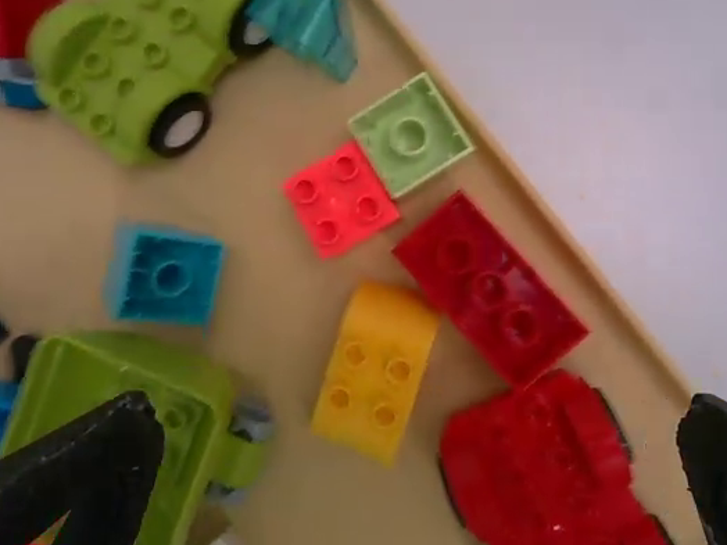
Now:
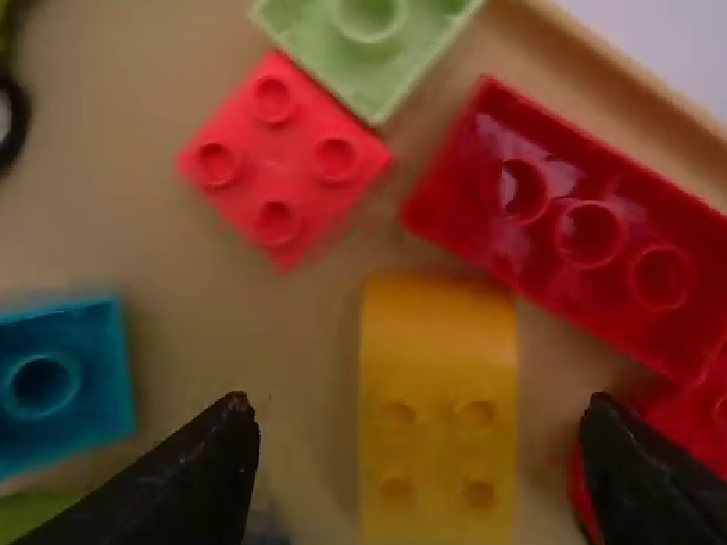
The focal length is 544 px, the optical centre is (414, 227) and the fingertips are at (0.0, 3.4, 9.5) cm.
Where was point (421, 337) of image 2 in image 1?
[382, 317]
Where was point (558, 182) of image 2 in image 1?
[481, 257]
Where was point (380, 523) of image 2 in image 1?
[325, 415]
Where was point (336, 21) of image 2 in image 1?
[391, 137]
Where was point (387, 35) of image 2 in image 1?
[415, 154]
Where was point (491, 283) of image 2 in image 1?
[430, 303]
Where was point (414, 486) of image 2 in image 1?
[350, 400]
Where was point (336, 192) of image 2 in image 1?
[363, 226]
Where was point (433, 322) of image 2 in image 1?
[391, 311]
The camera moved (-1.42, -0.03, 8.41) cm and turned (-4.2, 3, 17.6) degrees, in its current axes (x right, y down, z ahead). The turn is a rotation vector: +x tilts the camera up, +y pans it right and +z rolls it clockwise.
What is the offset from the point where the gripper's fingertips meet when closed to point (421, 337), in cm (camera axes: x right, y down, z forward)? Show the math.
Same point in image 1: (382, 317)
Lens distortion: small
Without the rotation = (382, 317) rotated by (4.2, -3, -17.6) degrees = (377, 287)
Disparity in y = 287 - 337 = -50 px
Pixels from centre = 287 - 227 = 60 px
Depth = (focal length * move down - pixels from centre * move ahead) / disparity = (544 * (-0.03) - 60 * 8.41) / (-50) = (-16.32 - 504.6) / (-50) = -520.92 / (-50) = 10.4 cm
Right of the camera = (x - centre x) * depth / focal length = (421 - 414) * 10.4 / 544 = 0.1 cm
Down from the camera = (y - centre y) * depth / focal length = (337 - 227) * 10.4 / 544 = 2.1 cm
From the fingertips = (right, down, depth) - fingertips = (0.1, 2.1, 10.4) - (0.0, 3.4, 9.5) = (0.1, -1.3, 0.9) cm
Between the fingers? maybe
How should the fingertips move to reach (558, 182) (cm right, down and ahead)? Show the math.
Same point in image 1: (481, 257)
Lens distortion: small
Without the rotation = (481, 257) rotated by (4.2, -3, -17.6) degrees = (452, 200)
Disparity in x = 452 - 558 = -106 px
Pixels from centre = 452 - 414 = 38 px
Depth = (focal length * move right - pixels from centre * move ahead) / disparity = (544 * (-1.42) - 38 * 8.41) / (-106) = (-772.48 - 319.58) / (-106) = -1092.06 / (-106) = 10.3 cm
Right of the camera = (x - centre x) * depth / focal length = (558 - 414) * 10.3 / 544 = 2.7 cm
Down from the camera = (y - centre y) * depth / focal length = (182 - 227) * 10.3 / 544 = -0.9 cm
From the fingertips = (right, down, depth) - fingertips = (2.7, -0.9, 10.3) - (0.0, 3.4, 9.5) = (2.7, -4.3, 0.8) cm
Between the fingers? no
